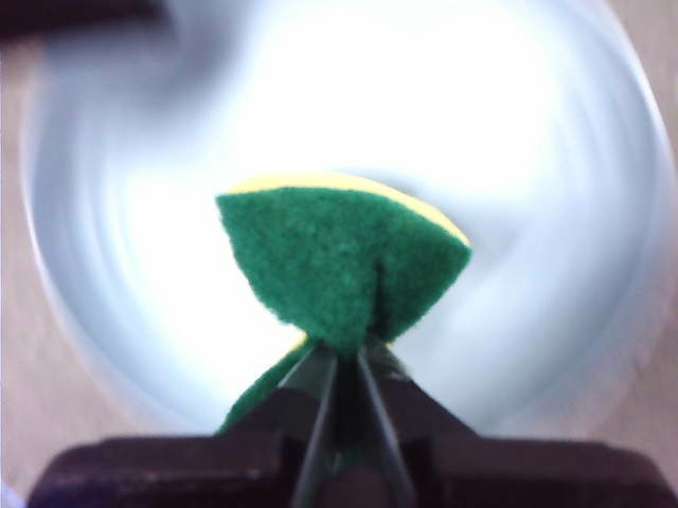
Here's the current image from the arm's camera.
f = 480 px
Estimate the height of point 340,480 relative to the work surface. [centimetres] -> 18.0
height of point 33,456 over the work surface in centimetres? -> 0.0
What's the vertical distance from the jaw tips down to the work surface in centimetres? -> 12.0
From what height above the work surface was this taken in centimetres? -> 25.6
